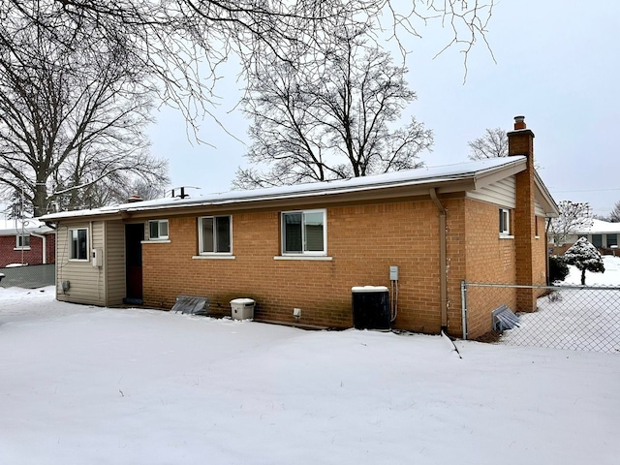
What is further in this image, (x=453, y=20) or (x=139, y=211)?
(x=139, y=211)

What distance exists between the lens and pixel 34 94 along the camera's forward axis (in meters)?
4.54

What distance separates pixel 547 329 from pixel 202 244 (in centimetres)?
854

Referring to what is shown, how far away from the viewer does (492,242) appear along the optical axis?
30.5 feet

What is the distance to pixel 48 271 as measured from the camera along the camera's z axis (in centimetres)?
1980

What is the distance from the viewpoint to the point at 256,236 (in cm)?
1022

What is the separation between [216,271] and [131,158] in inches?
795

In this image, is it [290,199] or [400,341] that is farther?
[290,199]

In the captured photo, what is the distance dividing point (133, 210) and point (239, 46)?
30.3 feet

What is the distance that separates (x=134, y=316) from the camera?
10375mm

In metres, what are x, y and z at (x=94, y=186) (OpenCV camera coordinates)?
(-14.82, -3.16, 29.16)

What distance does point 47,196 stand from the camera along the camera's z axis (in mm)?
24672

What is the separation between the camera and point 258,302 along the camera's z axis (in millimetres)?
10188

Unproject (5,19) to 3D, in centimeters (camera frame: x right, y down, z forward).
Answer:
(-288, -201, 402)

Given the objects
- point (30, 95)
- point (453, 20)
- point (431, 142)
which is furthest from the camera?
point (431, 142)

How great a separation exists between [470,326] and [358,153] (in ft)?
69.3

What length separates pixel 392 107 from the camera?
88.6 ft

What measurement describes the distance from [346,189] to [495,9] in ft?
17.8

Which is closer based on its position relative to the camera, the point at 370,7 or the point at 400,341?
the point at 370,7

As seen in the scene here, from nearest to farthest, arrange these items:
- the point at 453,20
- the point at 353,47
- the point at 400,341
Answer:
the point at 453,20 → the point at 353,47 → the point at 400,341

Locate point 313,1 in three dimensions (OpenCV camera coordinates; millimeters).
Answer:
(28, -1899, 3486)

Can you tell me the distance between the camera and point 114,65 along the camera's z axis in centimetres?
444

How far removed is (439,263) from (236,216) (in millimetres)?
5137
